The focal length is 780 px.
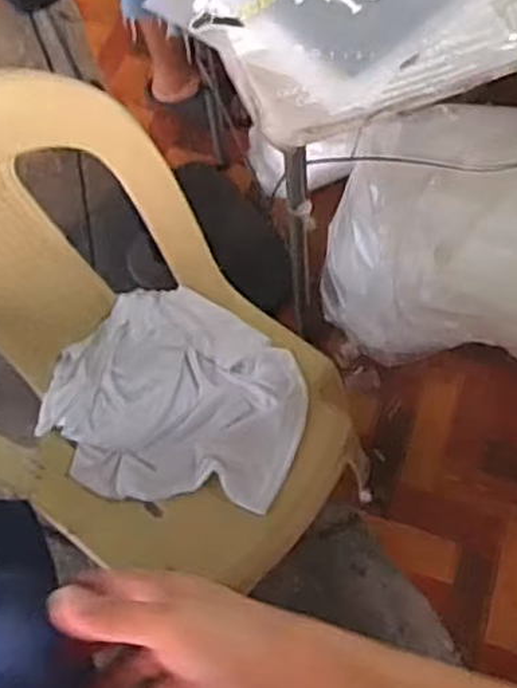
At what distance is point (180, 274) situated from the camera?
1.13 metres

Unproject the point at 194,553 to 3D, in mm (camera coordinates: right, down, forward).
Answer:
(-78, 269, 1037)

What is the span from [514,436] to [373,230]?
528mm

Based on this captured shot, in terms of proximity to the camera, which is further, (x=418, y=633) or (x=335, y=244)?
(x=335, y=244)

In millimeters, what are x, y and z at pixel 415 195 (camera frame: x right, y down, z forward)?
(265, -251, 1267)

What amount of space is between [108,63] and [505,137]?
1.13 m

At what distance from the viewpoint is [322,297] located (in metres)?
1.64

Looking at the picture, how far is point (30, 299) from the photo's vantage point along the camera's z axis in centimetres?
106.6

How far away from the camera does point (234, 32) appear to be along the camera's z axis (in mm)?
936

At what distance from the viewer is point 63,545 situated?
3.424 feet

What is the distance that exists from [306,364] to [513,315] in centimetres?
39.6

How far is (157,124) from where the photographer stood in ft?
6.60

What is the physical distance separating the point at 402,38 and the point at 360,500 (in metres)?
0.89

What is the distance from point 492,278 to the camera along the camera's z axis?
4.127ft

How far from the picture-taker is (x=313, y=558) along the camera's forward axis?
1.47 metres

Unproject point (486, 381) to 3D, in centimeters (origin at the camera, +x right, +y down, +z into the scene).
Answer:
(45.6, 7.4, 150.2)

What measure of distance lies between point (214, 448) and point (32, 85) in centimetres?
51.7

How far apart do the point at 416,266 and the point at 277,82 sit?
46.3 cm

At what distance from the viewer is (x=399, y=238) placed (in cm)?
126.5
